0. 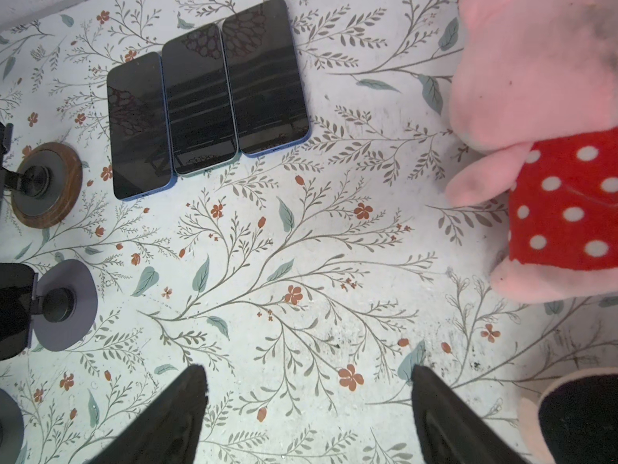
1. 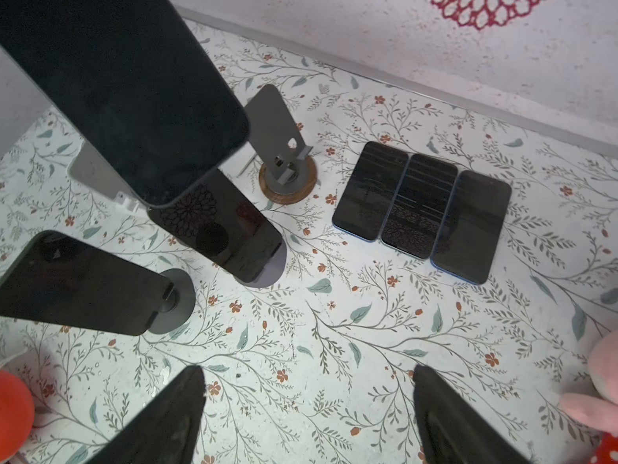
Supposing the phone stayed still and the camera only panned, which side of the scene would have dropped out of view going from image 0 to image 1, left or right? right
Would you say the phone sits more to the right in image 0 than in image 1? no
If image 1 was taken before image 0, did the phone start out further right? yes
